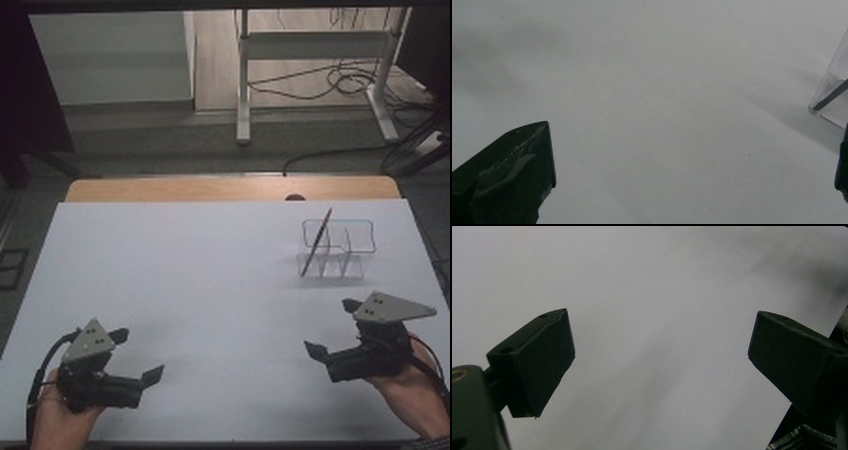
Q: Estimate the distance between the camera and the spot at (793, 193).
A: About 20.3 cm.
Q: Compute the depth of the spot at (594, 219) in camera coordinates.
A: About 20.4 cm.
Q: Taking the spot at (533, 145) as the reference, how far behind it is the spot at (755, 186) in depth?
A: About 13.1 cm.
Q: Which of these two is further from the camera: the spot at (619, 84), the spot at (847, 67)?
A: The spot at (619, 84).
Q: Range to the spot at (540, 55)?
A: About 33.2 cm.
